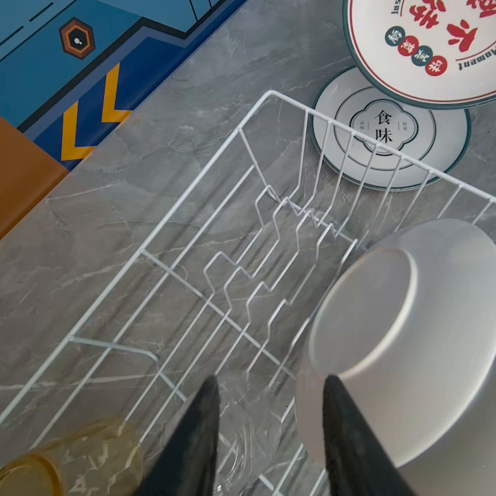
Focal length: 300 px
Does moving the red-lettered plate at (452, 31) to the image centre require increasing its x-coordinate?
Answer: No
Would the horizontal pixel coordinate of the centre be larger than that of the red-lettered plate at (452, 31)?
Answer: No
